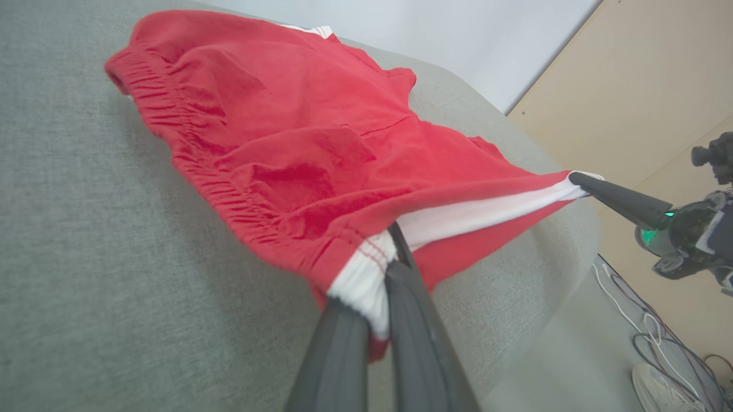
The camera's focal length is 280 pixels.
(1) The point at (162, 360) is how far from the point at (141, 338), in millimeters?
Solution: 12 millimeters
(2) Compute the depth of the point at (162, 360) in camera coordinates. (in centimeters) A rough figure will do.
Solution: 11 centimeters
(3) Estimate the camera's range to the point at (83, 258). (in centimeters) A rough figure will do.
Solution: 11 centimeters
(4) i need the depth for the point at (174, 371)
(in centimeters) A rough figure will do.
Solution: 11 centimeters
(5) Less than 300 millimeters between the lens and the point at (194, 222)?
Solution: Yes
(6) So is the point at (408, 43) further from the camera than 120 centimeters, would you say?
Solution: No
